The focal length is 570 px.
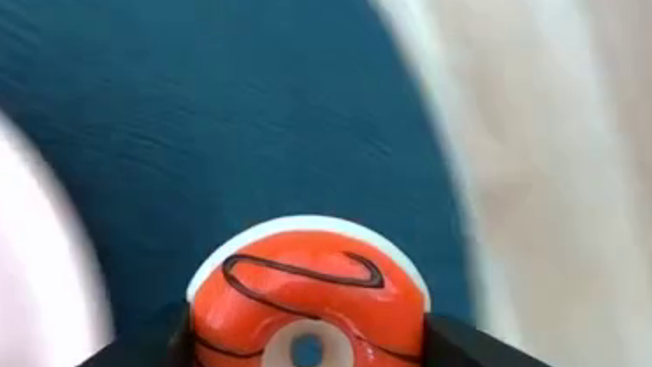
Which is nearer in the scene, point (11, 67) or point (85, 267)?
point (85, 267)

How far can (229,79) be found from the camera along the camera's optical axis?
169 mm

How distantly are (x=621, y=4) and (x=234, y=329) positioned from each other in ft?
0.53

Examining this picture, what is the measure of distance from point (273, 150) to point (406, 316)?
8.6 centimetres

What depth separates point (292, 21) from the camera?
0.17 metres

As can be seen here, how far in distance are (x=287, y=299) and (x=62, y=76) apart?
115 millimetres

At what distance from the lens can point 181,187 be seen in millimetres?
166

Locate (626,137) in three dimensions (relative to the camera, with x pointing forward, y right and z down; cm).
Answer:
(18.5, 9.0, -1.3)

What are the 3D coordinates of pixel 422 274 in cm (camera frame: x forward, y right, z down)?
(17.2, 2.8, 2.7)

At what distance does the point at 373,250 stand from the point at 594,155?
116 mm

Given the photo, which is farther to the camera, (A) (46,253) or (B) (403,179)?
(B) (403,179)

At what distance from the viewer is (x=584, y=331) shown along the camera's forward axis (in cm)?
18.0

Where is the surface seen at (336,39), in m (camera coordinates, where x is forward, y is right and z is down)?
(0.173, 0.002, -0.042)

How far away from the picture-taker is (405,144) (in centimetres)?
17.3

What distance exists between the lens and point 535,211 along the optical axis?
180mm

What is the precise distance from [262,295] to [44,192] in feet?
0.26

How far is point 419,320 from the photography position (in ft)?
0.32

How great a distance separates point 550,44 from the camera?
184 mm

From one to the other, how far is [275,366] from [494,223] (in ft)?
0.35

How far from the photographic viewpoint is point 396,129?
17.3 cm

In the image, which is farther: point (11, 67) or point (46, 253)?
point (11, 67)
